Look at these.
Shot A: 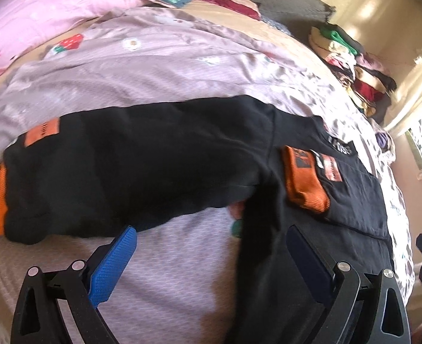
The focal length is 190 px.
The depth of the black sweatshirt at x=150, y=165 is 6.0in.
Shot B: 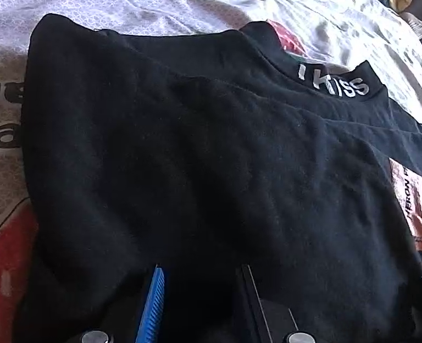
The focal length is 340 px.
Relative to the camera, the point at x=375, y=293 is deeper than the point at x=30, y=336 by 2.3in.
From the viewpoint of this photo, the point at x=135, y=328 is 3.1in away.
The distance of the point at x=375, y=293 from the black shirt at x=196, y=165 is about 4.3in.
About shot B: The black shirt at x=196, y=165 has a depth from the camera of 5.6in.
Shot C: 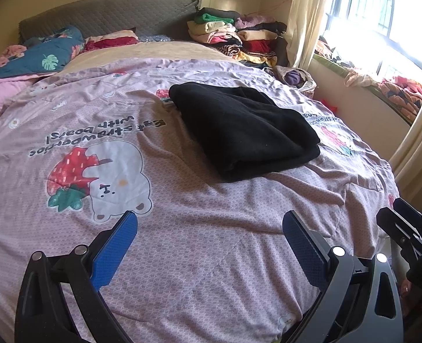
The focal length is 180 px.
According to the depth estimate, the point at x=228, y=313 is 4.8in from the camera.
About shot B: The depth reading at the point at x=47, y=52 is 5.5in.
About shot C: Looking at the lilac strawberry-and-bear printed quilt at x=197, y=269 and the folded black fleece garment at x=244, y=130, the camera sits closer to the lilac strawberry-and-bear printed quilt.
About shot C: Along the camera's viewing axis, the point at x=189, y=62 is 24.1in out.
